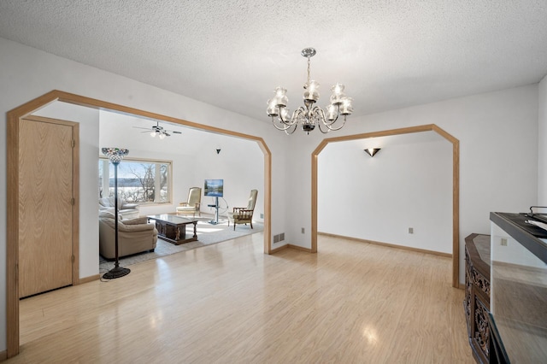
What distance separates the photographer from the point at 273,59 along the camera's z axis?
2207 mm

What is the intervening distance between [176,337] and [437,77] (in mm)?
3869

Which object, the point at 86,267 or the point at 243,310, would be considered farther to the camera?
the point at 86,267

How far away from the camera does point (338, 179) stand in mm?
5871

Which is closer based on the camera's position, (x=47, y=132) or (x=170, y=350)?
(x=170, y=350)

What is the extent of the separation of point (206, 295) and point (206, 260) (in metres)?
1.35

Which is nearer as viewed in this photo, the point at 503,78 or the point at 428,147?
the point at 503,78

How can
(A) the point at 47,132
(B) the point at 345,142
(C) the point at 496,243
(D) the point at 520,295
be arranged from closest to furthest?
(D) the point at 520,295 → (C) the point at 496,243 → (A) the point at 47,132 → (B) the point at 345,142

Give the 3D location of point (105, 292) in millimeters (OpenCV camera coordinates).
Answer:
(-2208, 1455, 2969)

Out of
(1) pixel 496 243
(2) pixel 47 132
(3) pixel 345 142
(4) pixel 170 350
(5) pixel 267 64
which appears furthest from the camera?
(3) pixel 345 142

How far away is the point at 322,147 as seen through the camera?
15.5ft

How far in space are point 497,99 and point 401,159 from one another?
2.01 m

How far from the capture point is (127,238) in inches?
165

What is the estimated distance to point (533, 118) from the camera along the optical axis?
2.79m

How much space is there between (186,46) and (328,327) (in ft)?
9.85

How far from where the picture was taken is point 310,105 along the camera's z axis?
2.10 meters

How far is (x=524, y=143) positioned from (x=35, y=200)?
6.16 meters

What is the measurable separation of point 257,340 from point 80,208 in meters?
3.05

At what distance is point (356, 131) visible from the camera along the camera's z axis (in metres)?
4.15

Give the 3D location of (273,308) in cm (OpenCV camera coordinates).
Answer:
(0, 146, 260)

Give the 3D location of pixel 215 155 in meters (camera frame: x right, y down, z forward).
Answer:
(-2.43, -1.10, 9.49)

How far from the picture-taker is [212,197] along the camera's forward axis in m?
9.76

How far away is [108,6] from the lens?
1.55 metres
